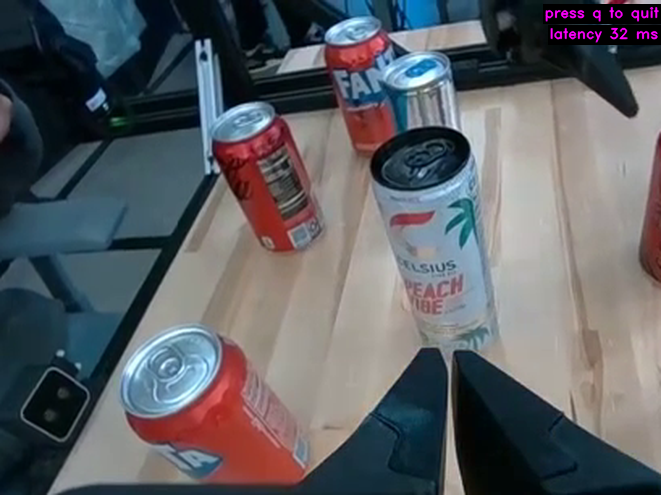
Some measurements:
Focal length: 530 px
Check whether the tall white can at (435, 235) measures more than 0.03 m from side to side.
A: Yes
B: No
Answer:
A
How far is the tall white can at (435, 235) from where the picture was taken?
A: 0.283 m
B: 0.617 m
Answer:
A
